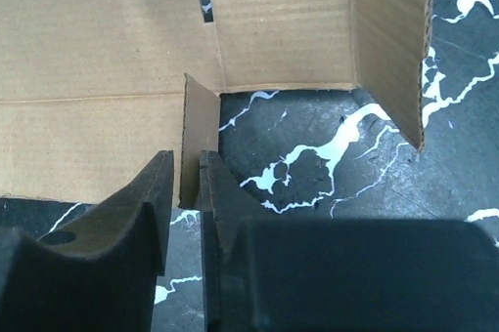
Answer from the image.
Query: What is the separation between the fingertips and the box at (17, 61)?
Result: Roughly 11.6 centimetres.
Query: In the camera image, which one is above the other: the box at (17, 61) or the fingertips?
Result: The box at (17, 61).
